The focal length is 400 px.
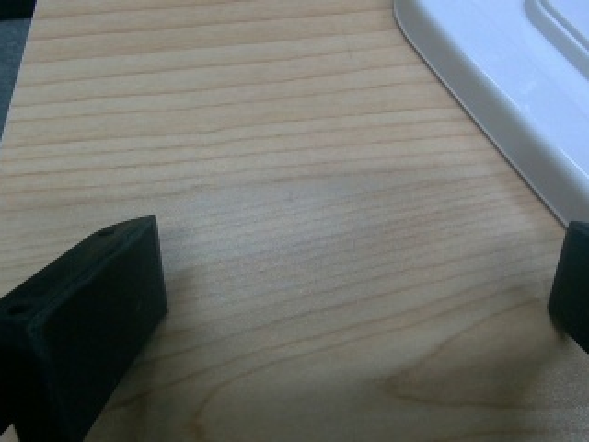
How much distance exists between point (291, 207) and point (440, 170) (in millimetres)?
44

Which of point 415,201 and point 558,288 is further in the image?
point 415,201

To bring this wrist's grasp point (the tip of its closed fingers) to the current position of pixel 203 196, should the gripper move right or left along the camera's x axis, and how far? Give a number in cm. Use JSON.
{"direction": "left", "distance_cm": 4.2}

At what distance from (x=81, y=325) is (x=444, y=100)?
0.113 metres

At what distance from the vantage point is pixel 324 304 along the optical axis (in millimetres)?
98

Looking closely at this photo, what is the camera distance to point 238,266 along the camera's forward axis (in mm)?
103

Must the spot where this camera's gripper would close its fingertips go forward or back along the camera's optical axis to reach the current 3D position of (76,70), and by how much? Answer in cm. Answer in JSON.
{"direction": "forward", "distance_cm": 2.1}

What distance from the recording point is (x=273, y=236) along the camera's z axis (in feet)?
0.348

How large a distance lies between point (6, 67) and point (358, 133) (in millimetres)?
1258

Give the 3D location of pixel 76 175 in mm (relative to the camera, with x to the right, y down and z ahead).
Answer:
(-61, -13, 117)

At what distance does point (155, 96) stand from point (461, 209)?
0.322 feet

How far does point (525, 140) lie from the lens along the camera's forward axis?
109 mm

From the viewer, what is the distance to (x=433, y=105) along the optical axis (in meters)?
0.122

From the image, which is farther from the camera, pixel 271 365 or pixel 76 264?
pixel 271 365

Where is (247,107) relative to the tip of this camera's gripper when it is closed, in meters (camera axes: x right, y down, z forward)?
(-0.031, -0.042, 0.012)

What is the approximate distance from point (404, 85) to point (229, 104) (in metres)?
0.056

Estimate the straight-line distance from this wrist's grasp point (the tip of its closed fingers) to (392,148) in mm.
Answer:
32

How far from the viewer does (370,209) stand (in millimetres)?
108

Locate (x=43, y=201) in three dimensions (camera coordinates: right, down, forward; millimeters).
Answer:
(-69, -5, 114)

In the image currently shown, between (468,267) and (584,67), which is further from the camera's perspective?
(584,67)

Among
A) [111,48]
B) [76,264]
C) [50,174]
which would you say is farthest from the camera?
[111,48]

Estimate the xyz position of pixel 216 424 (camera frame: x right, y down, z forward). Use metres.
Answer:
(-0.017, 0.045, 0.088)

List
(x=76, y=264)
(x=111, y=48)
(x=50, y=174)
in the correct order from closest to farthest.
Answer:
(x=76, y=264) → (x=50, y=174) → (x=111, y=48)

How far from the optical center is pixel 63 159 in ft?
0.391

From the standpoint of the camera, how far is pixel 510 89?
0.113 metres

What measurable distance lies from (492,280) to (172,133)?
0.099m

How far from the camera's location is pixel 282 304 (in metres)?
0.099
